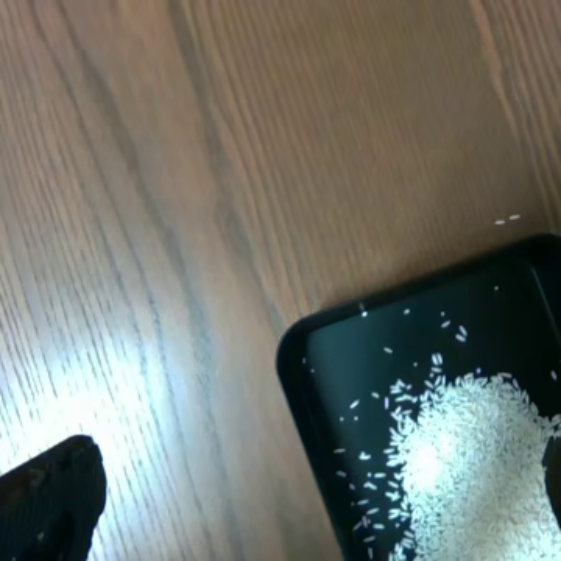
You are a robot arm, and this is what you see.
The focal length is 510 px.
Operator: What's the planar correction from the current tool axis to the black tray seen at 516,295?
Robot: Right 12.5 cm, down 7.7 cm
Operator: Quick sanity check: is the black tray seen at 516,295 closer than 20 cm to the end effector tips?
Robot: No
